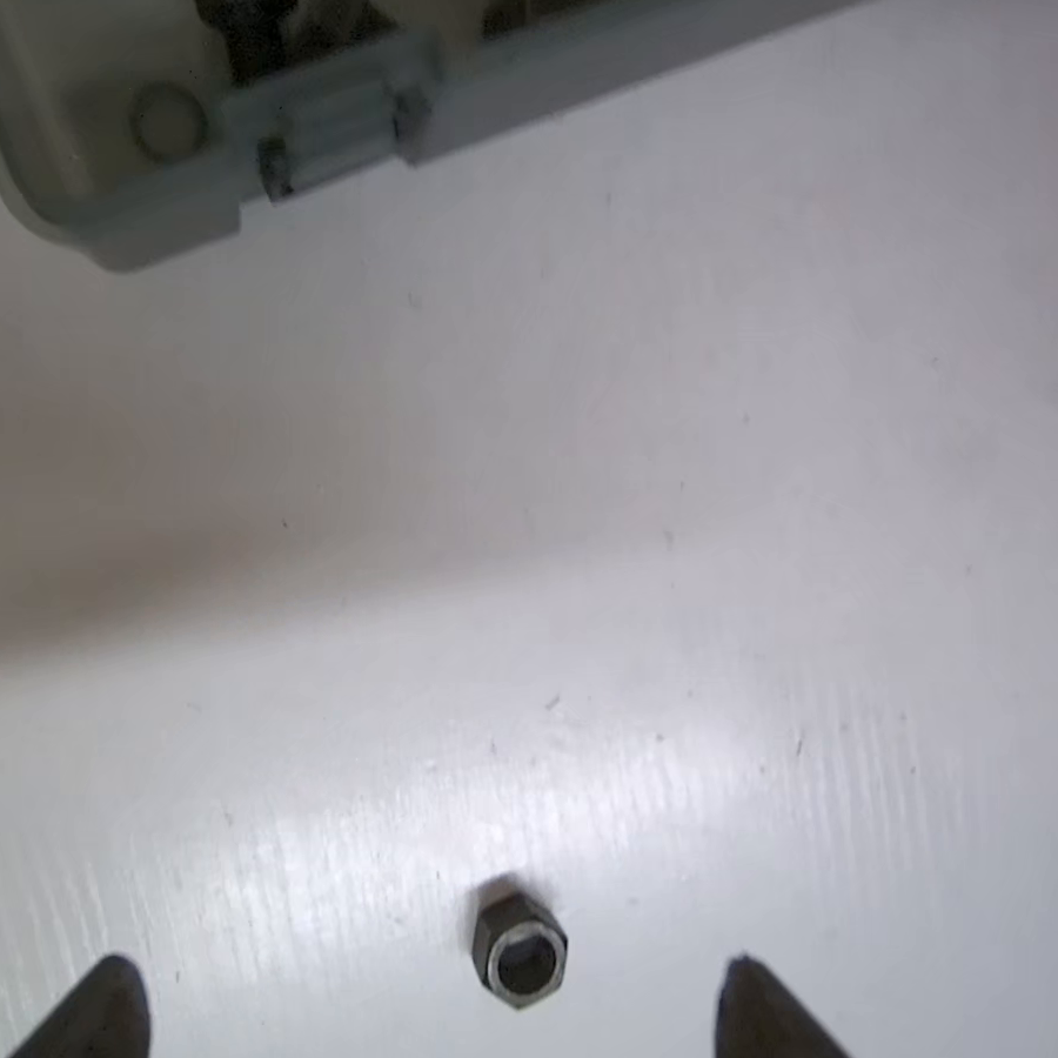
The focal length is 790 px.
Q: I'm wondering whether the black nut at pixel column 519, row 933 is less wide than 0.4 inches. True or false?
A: False.
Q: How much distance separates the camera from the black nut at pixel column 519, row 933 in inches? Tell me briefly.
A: It's roughly 7.3 inches from the lens.
